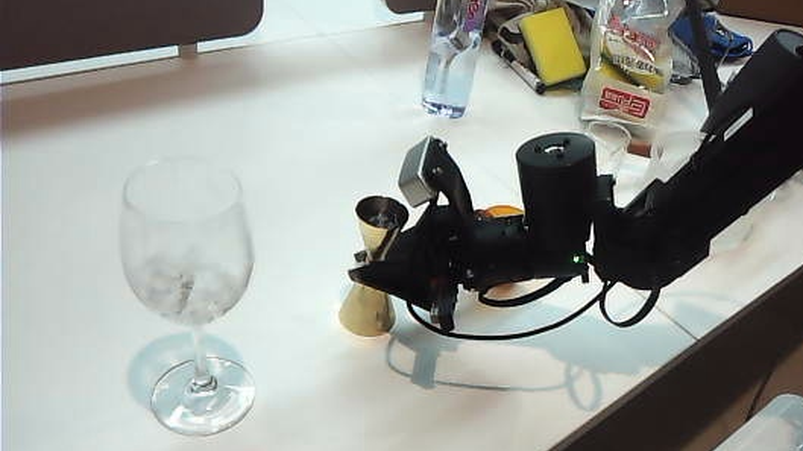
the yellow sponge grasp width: 3 in.
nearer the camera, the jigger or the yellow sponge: The jigger.
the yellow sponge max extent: 4 in.
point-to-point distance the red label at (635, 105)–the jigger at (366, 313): 21 in.
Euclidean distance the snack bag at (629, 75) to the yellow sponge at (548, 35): 6 in.
